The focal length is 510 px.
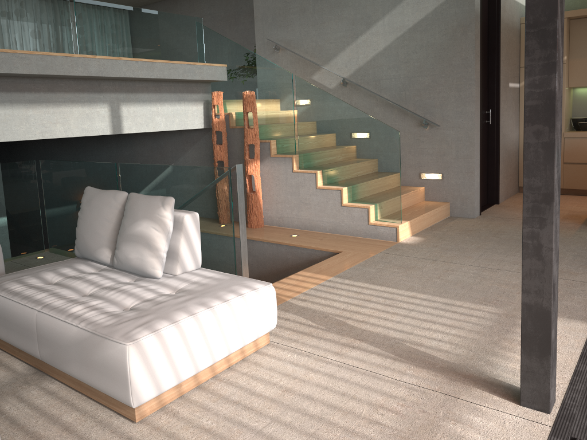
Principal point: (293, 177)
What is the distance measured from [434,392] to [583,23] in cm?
657

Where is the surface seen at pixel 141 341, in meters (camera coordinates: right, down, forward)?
(-0.66, 0.71, 2.20)

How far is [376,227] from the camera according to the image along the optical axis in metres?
5.25

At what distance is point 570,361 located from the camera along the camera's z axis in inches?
103

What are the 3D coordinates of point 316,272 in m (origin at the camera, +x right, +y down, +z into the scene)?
(0.19, 0.80, 4.25)

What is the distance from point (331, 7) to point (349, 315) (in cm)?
477

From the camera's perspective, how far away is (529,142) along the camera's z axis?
2.10 m

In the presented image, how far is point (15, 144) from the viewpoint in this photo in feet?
32.4

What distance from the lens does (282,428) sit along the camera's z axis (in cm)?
217

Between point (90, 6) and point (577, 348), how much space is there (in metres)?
4.95

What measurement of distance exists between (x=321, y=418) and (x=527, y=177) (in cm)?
137

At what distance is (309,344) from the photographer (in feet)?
9.69

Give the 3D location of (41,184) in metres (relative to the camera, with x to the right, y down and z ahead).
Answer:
(-4.70, 0.12, 9.44)

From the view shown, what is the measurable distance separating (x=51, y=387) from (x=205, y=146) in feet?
14.1

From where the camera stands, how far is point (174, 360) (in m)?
2.33

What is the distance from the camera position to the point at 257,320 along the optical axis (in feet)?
9.17

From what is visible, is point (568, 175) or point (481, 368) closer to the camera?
point (481, 368)

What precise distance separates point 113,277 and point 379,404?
5.73 feet

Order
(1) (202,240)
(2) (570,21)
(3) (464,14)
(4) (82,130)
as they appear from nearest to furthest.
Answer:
(1) (202,240) → (4) (82,130) → (3) (464,14) → (2) (570,21)

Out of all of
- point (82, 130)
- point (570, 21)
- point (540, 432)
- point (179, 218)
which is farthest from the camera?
point (570, 21)

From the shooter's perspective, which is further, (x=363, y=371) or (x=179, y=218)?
(x=179, y=218)

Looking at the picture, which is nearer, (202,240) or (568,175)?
(202,240)

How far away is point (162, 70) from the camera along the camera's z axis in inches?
216
